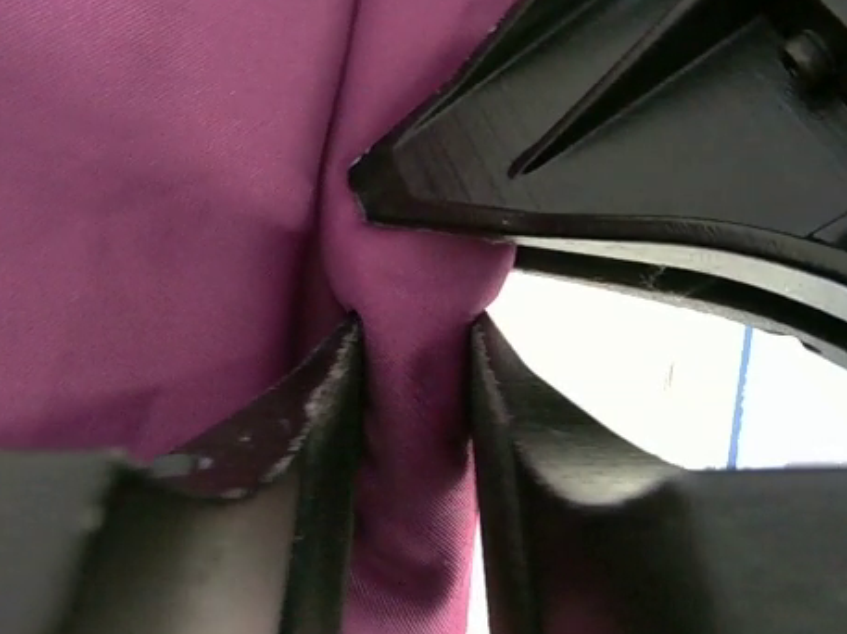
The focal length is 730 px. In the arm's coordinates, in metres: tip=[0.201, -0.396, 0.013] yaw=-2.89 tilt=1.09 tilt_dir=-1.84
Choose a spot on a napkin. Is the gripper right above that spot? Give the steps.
Napkin: pixel (91, 121)
Going straight down, the gripper lands at: (408, 325)
Gap right in the image ≈ -0.061 m
Gap up in the image ≈ 0.036 m
Image right, in the arm's axes = (cos(yaw), sin(yaw)) = (cos(-2.89), sin(-2.89)) = (-0.969, -0.249)
Image up, in the arm's axes = (-sin(yaw), cos(yaw)) = (0.249, -0.969)
Move = gap right · image right + gap up · image up = -0.061 · (-0.969, -0.249) + 0.036 · (0.249, -0.969) = (0.068, -0.020) m
Target = tip + move = (0.201, -0.396) + (0.068, -0.020) = (0.269, -0.416) m
Distance to move = √(0.068² + (-0.020)²) = 0.071 m
Lined up (within 0.02 m)? 0.071 ≥ 0.02, so no
